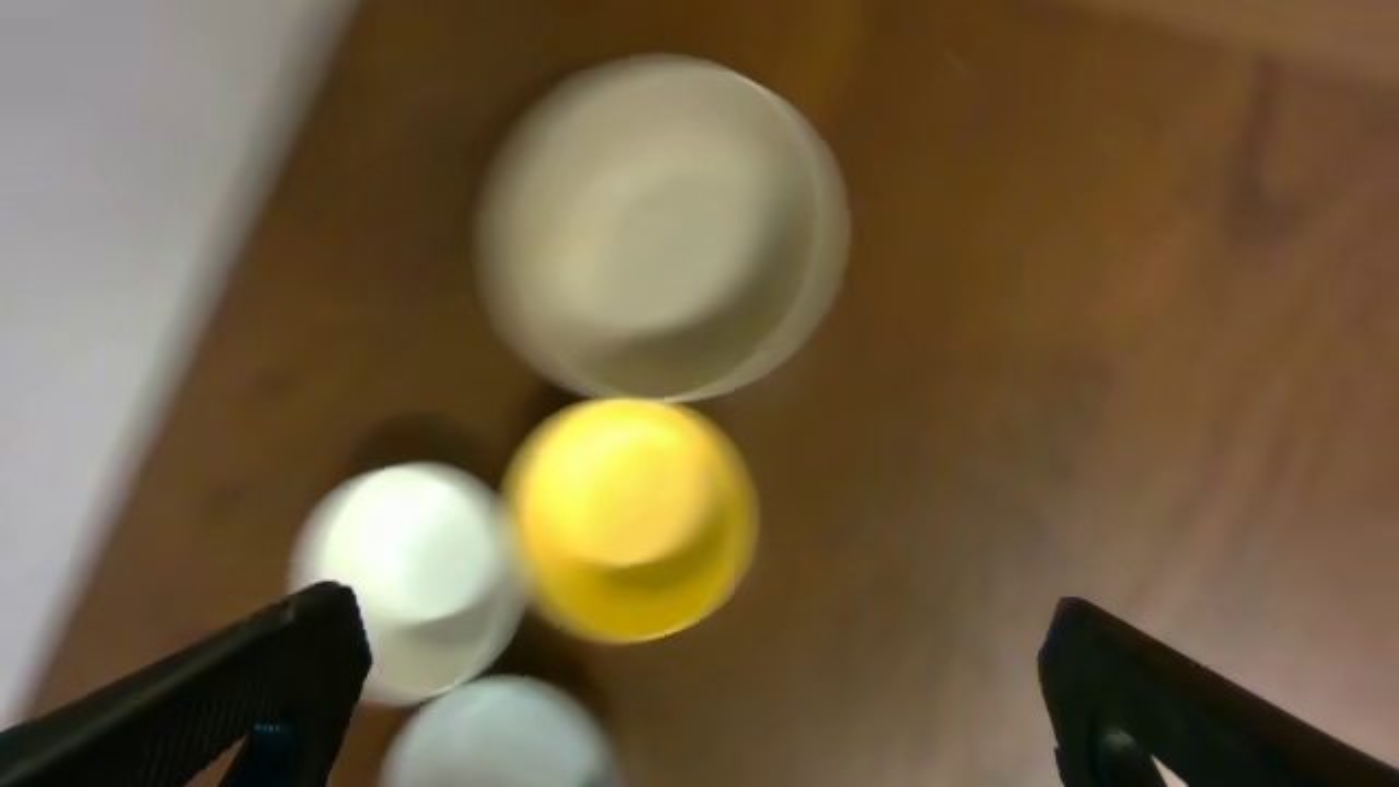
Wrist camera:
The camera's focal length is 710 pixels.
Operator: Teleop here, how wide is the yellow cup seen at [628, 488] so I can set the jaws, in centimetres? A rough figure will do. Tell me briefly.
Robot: I'd estimate 13 centimetres.
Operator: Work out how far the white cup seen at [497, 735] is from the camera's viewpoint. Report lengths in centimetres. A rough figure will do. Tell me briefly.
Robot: About 39 centimetres.
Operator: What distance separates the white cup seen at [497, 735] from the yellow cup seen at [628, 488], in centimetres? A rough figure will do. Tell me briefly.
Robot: 16 centimetres
